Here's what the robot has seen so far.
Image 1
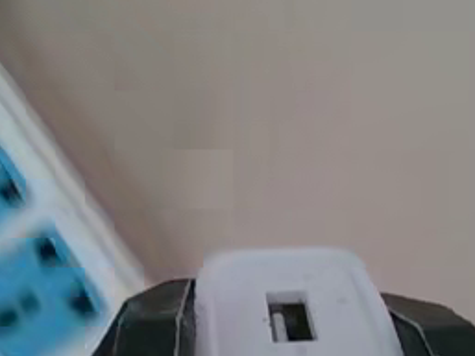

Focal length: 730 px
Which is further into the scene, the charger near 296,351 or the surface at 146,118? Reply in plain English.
Of the two, the charger near 296,351 and the surface at 146,118, the farther is the surface at 146,118.
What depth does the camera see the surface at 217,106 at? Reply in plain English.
Looking through the camera, the surface at 217,106 is about 26.0 centimeters away.
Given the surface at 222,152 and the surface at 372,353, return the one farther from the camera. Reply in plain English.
Of the surface at 222,152 and the surface at 372,353, the more distant from the viewpoint is the surface at 222,152.
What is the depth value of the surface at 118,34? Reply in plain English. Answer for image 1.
The surface at 118,34 appears at a camera distance of 26.6 centimeters.
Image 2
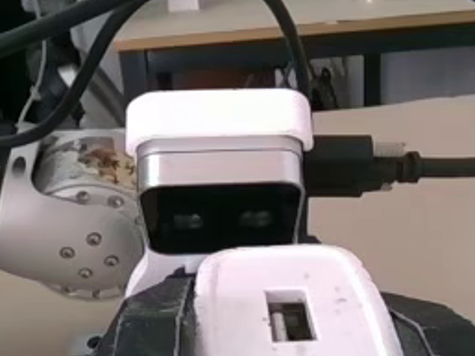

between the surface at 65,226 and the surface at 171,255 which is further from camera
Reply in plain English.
Measured from the camera, the farther of the surface at 65,226 and the surface at 171,255 is the surface at 65,226.
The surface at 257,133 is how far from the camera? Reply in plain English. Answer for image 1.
From where the picture was taken, the surface at 257,133 is about 25.8 centimeters away.
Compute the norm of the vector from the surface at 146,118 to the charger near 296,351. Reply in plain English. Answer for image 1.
Straight-line distance, the surface at 146,118 to the charger near 296,351: 18.9 centimeters.
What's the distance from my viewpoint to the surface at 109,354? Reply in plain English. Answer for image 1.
The surface at 109,354 lies at roughly 7.5 centimeters from the camera.
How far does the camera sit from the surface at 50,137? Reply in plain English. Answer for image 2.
Seen from the camera, the surface at 50,137 lies at a depth of 28.8 centimeters.
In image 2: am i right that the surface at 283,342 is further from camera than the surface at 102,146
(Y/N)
N
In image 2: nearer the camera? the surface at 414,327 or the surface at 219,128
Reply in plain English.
Of the surface at 414,327 and the surface at 219,128, the shallower in depth is the surface at 414,327.
